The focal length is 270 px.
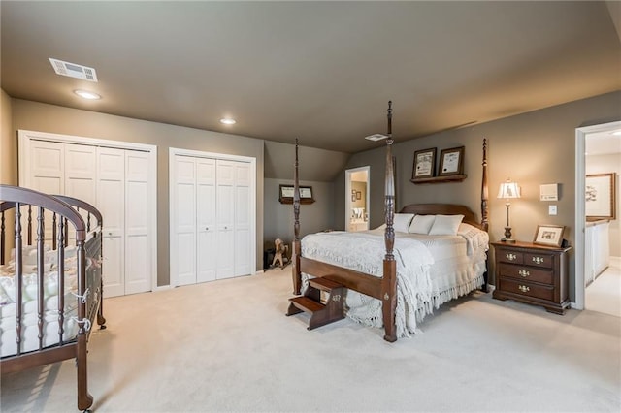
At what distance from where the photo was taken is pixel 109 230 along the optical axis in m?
3.68

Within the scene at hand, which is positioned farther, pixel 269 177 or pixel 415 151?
pixel 269 177

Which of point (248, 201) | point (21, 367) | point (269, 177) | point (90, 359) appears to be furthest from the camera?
point (269, 177)

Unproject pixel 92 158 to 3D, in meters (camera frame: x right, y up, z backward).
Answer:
(-2.87, 0.63, -3.58)

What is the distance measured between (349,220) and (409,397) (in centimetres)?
495

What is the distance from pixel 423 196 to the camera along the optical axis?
4.88 m

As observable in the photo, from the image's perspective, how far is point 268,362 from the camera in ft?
7.11

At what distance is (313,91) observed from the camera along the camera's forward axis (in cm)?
291

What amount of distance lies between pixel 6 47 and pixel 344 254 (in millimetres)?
3395

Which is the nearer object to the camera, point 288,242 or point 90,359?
point 90,359

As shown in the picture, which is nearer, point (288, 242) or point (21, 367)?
point (21, 367)

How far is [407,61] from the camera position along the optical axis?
90.1 inches

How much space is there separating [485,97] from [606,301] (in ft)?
10.0

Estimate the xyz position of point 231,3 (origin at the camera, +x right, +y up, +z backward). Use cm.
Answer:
(-47, 121, -162)

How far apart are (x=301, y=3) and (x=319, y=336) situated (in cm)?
264

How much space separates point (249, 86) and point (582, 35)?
270 centimetres

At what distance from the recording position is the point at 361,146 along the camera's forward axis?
570 centimetres

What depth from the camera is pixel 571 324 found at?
2.83m

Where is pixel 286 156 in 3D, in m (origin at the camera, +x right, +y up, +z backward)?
(-0.49, 1.04, -5.65)

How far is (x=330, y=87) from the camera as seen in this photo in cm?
281

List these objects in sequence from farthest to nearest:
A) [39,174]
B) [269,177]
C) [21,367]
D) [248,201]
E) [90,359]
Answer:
[269,177] → [248,201] → [39,174] → [90,359] → [21,367]

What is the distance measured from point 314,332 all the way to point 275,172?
153 inches

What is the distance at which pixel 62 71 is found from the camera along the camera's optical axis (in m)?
2.45
